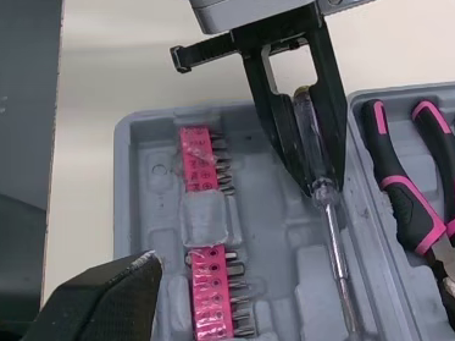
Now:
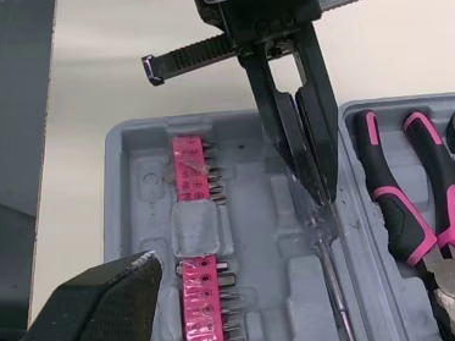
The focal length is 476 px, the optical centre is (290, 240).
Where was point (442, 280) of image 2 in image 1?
[451, 268]
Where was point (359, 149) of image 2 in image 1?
[367, 139]
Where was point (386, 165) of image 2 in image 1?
[394, 155]
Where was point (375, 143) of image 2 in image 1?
[383, 133]
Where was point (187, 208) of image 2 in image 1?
[195, 198]
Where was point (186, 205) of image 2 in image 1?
[194, 196]
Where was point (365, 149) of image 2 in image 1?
[373, 139]
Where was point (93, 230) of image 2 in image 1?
[103, 221]
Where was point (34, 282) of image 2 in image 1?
[45, 275]
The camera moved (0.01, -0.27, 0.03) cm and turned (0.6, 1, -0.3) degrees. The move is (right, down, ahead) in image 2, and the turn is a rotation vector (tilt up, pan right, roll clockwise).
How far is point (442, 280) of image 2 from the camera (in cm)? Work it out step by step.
In image 1: (451, 268)
Lens distortion: small
Without the rotation = (451, 268) rotated by (-0.6, -1, 0.3) degrees = (442, 274)
Parallax in y = 274 - 280 = -6 px, too small to triangulate
Depth ≈ 22.2 cm
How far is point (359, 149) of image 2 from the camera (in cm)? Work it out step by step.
In image 1: (367, 139)
Lens distortion: small
Without the rotation = (367, 139) rotated by (-0.6, -1, 0.3) degrees = (359, 145)
Parallax in y = 145 - 149 = -4 px, too small to triangulate
Depth ≈ 26.2 cm
